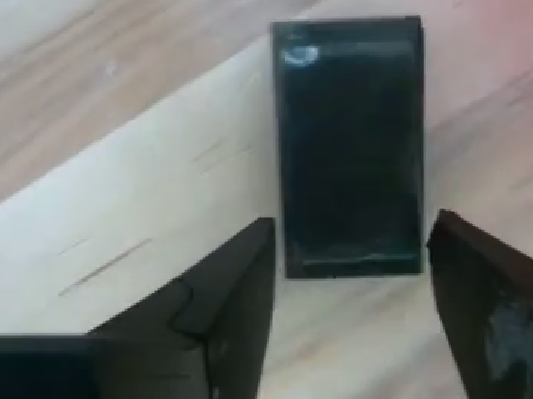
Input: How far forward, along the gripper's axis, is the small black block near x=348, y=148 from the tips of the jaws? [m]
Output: Estimated 0.007 m.
